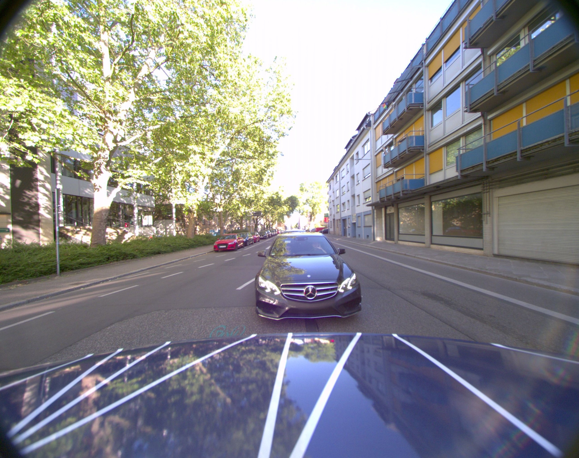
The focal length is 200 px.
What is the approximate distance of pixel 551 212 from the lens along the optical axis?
6.90 metres

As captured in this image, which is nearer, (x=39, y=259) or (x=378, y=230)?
(x=39, y=259)

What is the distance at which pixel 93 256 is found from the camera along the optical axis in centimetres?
918

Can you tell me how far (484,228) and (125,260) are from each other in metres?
17.5

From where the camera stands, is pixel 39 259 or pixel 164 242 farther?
pixel 164 242

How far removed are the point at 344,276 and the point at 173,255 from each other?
14524 mm

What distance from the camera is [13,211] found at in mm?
12191

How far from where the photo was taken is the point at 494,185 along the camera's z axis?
8761mm

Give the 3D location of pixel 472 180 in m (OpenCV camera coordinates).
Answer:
(8.08, -2.26, 9.02)

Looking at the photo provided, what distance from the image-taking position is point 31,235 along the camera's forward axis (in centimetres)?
1303

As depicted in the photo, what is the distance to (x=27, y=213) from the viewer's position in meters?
12.8

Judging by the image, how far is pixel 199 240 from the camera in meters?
19.1

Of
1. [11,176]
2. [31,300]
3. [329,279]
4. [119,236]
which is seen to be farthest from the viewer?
[119,236]

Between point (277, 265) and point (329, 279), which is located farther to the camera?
point (277, 265)

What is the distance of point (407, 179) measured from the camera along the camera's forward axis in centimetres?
1528

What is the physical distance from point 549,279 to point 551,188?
332cm

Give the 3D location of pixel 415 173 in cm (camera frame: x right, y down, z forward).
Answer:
(883, -409, 1443)

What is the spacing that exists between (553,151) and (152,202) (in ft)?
126

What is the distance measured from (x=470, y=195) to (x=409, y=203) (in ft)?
16.6

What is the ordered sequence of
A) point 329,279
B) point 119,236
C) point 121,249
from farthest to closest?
point 119,236 → point 121,249 → point 329,279

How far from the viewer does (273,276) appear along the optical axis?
140 inches

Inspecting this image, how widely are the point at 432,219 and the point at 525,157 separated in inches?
267

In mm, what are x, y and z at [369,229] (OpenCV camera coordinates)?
(8928, -173, 23056)
